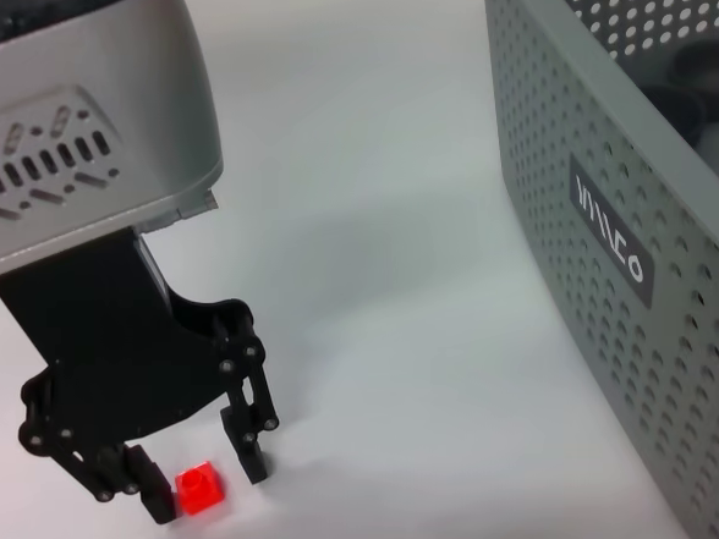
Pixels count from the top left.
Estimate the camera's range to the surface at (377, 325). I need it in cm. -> 35.3
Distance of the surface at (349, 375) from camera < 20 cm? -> No
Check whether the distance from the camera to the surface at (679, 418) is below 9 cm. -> No
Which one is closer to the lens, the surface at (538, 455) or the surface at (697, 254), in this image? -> surface at (697, 254)
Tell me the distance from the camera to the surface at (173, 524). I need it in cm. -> 30.8
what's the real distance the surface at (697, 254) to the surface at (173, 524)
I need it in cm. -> 23.1
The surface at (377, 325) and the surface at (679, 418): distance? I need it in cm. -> 15.6
